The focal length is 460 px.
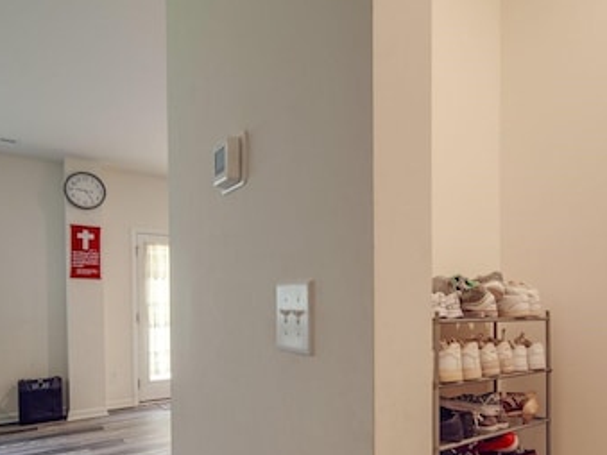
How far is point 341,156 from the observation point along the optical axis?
746 mm

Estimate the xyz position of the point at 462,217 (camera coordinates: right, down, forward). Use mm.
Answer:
(612, -27, 1716)

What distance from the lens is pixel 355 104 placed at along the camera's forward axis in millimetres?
725

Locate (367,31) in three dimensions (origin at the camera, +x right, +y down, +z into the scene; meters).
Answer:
(0.10, -0.27, 0.72)

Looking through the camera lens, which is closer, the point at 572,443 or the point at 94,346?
the point at 572,443

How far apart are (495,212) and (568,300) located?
45cm

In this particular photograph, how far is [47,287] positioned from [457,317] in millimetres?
4856

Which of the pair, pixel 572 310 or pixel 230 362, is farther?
pixel 572 310

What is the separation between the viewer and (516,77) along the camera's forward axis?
6.08ft

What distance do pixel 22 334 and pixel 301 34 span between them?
200 inches

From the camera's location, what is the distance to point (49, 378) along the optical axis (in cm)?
473

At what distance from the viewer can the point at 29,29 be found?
115 inches

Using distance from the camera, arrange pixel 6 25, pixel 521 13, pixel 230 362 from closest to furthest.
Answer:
1. pixel 230 362
2. pixel 521 13
3. pixel 6 25

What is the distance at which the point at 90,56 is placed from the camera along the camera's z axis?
3177mm

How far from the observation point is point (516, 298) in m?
1.48

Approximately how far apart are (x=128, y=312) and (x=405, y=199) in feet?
17.1

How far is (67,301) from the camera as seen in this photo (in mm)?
4941

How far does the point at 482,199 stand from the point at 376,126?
4.11ft

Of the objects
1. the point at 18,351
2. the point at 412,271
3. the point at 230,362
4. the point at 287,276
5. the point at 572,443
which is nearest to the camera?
the point at 412,271

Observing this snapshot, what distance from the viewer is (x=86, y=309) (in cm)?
497

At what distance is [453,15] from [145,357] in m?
4.89

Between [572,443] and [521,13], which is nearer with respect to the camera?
[572,443]

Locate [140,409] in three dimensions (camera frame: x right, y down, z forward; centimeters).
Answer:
(-179, 206, 508)
